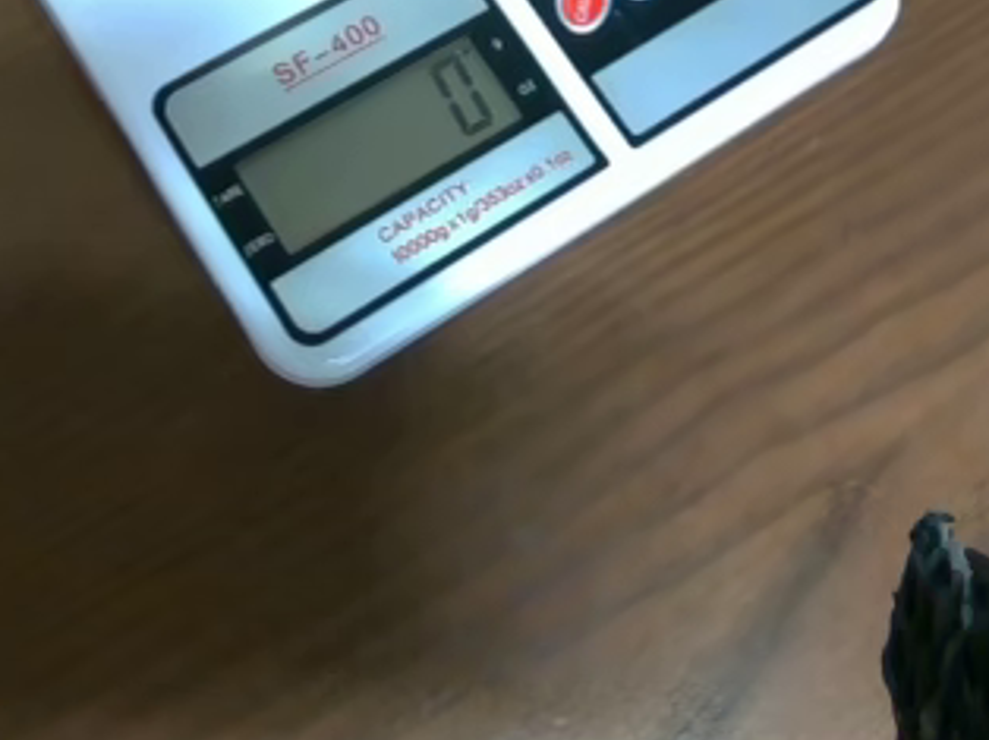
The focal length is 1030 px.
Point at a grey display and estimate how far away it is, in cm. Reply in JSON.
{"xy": [423, 118], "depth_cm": 19.2}
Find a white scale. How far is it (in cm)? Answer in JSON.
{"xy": [414, 51], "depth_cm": 19.5}
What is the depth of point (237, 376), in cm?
19.1
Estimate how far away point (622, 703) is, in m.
0.17
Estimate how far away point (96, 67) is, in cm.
18.8
